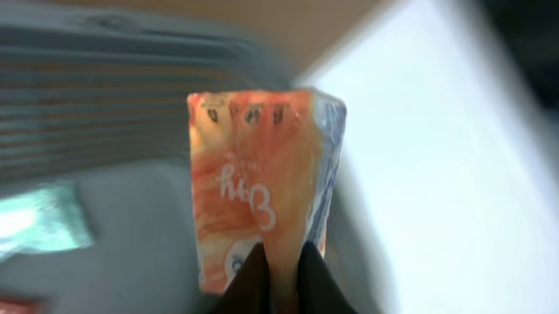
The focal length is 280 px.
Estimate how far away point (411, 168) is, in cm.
55.0
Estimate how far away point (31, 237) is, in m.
0.30
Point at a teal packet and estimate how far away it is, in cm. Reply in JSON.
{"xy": [44, 228], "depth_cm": 31.1}
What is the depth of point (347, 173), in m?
0.67
